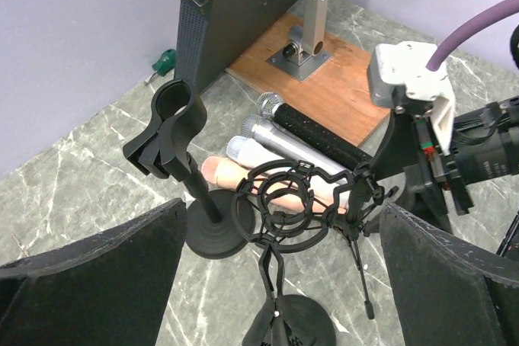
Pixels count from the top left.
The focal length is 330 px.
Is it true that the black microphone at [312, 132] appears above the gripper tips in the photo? yep
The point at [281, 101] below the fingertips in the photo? nope
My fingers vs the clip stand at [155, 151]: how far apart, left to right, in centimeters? left by 12.3 centimeters
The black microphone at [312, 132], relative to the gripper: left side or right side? right
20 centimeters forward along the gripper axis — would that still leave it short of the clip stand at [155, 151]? nope
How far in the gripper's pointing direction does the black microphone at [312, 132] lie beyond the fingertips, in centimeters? 31.4 centimeters
